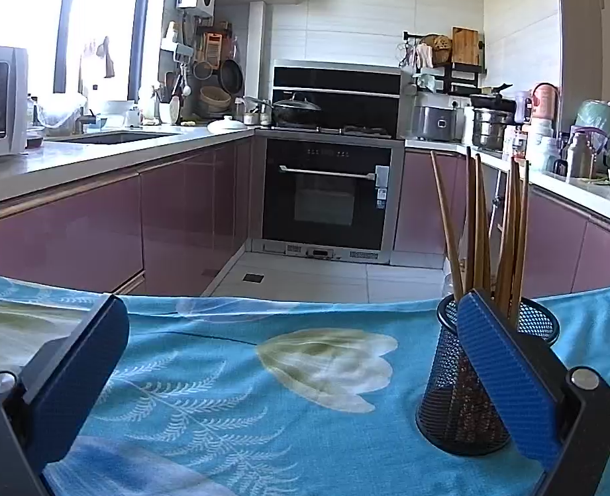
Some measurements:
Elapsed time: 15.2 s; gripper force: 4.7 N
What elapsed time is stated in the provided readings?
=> 15.2 s
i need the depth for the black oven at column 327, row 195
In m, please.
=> Around 2.5 m.
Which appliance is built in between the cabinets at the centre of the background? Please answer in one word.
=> Oven
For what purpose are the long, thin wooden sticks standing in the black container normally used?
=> Picking up food
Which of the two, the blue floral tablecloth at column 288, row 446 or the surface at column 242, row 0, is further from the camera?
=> The surface at column 242, row 0.
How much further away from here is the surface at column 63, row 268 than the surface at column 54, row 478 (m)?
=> Around 0.6 m.
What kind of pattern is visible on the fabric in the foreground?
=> Leaves and flower-like shapes
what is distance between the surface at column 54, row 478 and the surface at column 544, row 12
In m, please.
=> Around 2.4 m.
